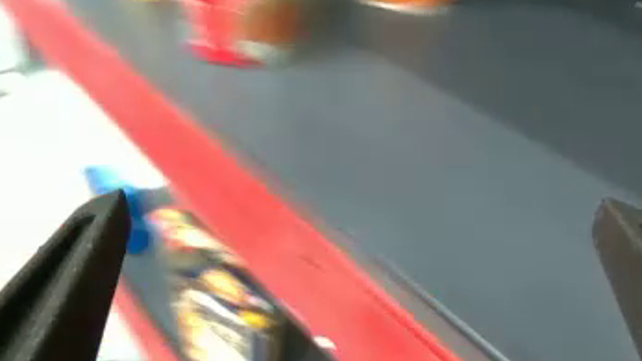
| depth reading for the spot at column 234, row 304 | 59.0cm |
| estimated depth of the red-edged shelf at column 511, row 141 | 34.1cm |
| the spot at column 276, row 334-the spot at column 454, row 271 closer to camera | the spot at column 454, row 271 |
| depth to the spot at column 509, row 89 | 38.3cm |
